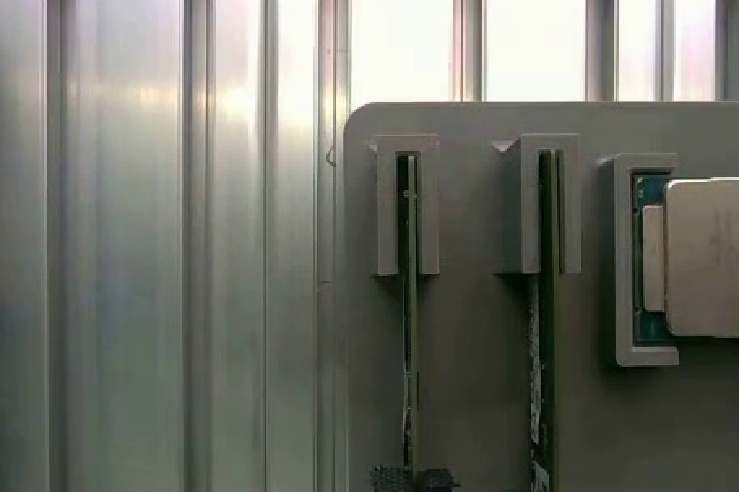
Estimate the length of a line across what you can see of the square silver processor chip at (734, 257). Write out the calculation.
Real span ≈ 4.2 cm
Endpoints: (734, 179), (734, 336)
Span in pixels = 336 − 179 = 157 px
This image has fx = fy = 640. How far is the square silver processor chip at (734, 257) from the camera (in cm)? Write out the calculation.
Distance from the camera = focal length × real span / span in pixels = 640 × 4.2 / 157 = 17.1 cm
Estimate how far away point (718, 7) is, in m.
0.196
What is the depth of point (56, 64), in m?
0.189
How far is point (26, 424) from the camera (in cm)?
18.8
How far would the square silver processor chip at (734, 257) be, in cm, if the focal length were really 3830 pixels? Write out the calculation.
Distance from the camera = focal length × real span / span in pixels = 3830 × 4.2 / 157 = 102.5 cm
